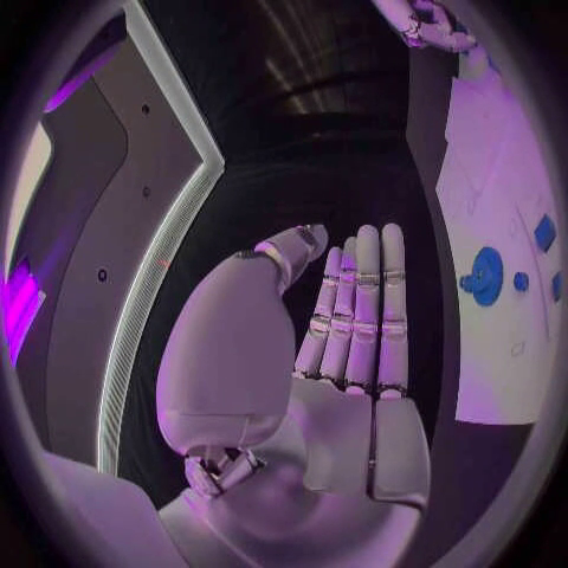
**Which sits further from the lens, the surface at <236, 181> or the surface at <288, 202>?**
the surface at <236, 181>

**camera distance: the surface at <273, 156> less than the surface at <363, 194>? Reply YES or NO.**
NO

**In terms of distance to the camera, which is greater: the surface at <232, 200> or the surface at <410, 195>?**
The surface at <232, 200> sits farther back.

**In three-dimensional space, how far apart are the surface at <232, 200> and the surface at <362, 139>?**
Best guess: 1.106 m.

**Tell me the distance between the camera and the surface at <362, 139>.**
Maybe 0.940 m.

